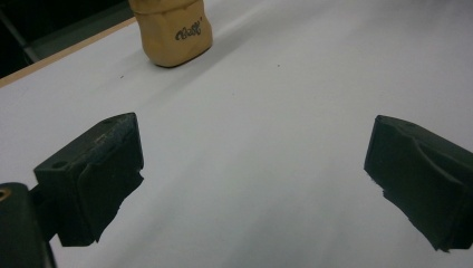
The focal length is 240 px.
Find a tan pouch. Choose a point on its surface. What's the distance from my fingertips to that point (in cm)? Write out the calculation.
Where the fingertips would meet: at (258, 147), depth ≈ 11.2 cm
Tan pouch: at (173, 21), depth ≈ 24.7 cm
Ahead = object depth - fingertip depth = 24.7 - 11.2 = 13.5 cm
Right of the fingertips ≈ -7.4 cm
Down from the fingertips ≈ -12.1 cm
Straight-line distance = sqrt(ahead^2 + right^2 + down^2) = sqrt(13.5^2 + (-7.4)^2 + (-12.1)^2) = 19.6 cm
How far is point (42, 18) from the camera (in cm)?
135.0
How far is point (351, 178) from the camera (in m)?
0.147
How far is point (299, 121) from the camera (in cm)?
18.8
